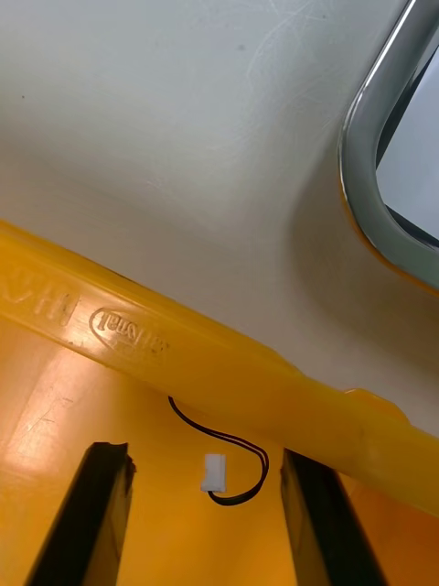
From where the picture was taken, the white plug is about 0.15 metres away.
